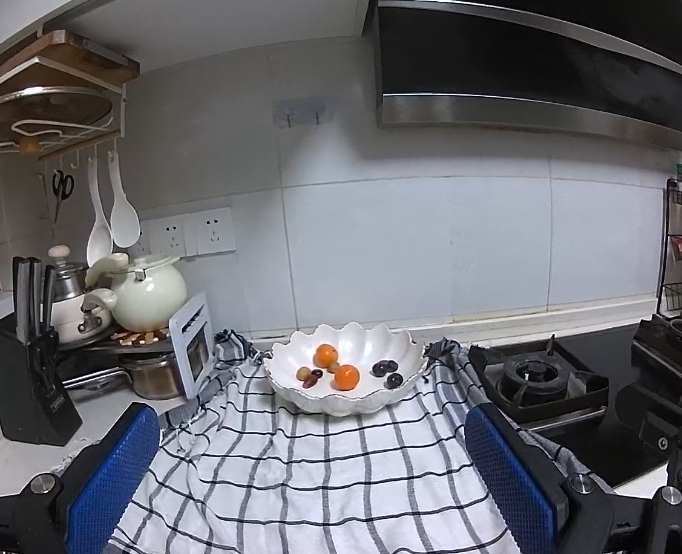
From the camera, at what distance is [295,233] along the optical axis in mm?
735

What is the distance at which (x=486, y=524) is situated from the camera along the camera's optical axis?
32.0 cm

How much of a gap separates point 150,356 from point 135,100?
0.539 metres

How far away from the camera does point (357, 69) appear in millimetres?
655

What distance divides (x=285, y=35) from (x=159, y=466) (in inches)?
30.30

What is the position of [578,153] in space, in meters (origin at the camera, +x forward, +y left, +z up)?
(0.705, -0.557, 0.292)

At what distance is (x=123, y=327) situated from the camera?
24.05 inches

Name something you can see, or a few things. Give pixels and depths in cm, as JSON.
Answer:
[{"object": "checked cloth", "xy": [316, 493], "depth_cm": 39.8}, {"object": "white scalloped bowl", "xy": [377, 403], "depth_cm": 51.8}, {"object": "knife block", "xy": [32, 391], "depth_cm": 41.9}]

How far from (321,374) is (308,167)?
15.63 inches

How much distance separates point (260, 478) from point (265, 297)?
40.9cm

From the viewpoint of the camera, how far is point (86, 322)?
0.587 m

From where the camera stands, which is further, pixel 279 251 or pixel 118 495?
pixel 279 251

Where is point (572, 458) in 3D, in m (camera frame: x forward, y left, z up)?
(0.359, -0.296, -0.219)

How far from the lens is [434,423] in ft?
1.714

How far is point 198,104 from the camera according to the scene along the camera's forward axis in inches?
25.94

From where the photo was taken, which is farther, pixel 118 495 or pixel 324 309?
pixel 324 309

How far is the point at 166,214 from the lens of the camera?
0.712m

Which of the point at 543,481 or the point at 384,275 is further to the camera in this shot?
the point at 384,275
